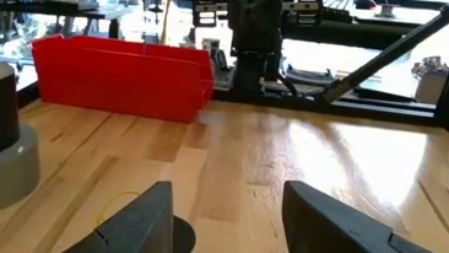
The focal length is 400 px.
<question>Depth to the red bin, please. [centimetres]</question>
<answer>Roughly 64.0cm</answer>
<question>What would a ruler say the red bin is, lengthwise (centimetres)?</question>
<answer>Roughly 30.0cm</answer>
